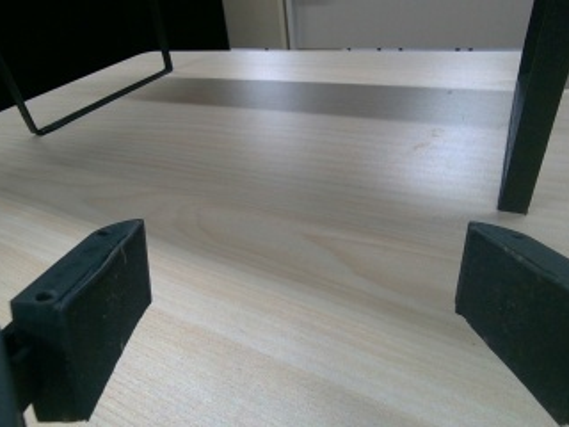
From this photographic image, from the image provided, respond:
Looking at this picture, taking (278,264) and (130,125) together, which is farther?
(130,125)

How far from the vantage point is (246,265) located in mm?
154

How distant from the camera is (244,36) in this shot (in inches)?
60.98

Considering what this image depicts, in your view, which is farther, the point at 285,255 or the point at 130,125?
the point at 130,125

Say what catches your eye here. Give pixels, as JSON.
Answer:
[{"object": "square upright post", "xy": [534, 107]}]

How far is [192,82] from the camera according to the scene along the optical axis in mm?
353

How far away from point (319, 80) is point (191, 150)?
0.139 meters

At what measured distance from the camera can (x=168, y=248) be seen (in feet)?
0.544

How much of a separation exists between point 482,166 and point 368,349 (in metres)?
0.127

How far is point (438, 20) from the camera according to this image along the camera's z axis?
1175 mm

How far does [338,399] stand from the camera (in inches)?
4.17

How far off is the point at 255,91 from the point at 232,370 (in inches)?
9.77

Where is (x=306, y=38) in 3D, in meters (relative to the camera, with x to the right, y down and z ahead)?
(0.078, -0.629, 1.391)

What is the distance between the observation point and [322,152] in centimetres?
22.1

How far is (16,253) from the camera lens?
6.77 inches

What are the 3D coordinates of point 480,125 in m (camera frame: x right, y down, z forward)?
(0.115, -0.052, 0.233)

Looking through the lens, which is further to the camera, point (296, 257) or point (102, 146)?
point (102, 146)

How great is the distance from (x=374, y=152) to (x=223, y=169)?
0.276 feet
